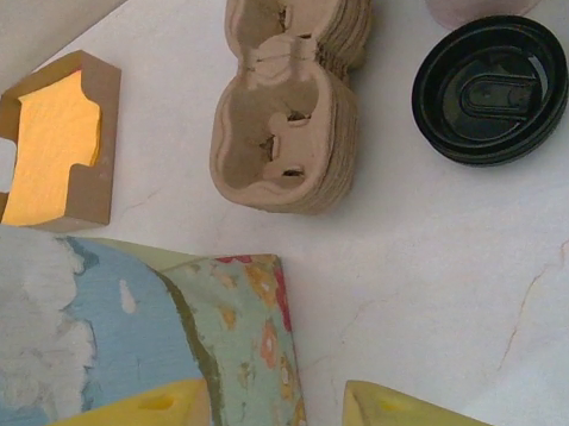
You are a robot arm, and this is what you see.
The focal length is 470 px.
The z-distance from the camera to pixel (67, 135) is 60.0 centimeters.
Pixel (119, 36) lies at roughly 62.2 centimeters from the camera.
Pixel (67, 135) lies at a distance from pixel (119, 36) of about 14.9 centimeters.
distance from pixel (212, 275) to pixel (560, 139) is roughly 24.7 centimeters
In camera coordinates, pixel (560, 139) has a depth of 30.6 centimeters.
The 3D distance between pixel (491, 193) and pixel (448, 294) comes to 7.5 centimeters.
Pixel (168, 403) has a depth from the camera of 7.8 centimeters.
